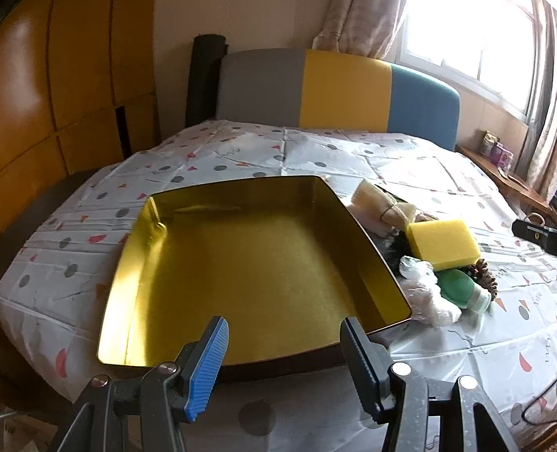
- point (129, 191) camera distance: 46.2 cm.
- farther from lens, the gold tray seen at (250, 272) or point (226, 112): Point (226, 112).
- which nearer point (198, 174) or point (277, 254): Point (277, 254).
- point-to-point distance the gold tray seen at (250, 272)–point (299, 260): 6.5 cm.
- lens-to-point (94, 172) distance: 60.2 cm.
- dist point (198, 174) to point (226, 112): 63.0 cm.
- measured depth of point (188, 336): 21.1 cm.
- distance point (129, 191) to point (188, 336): 39.5 cm.
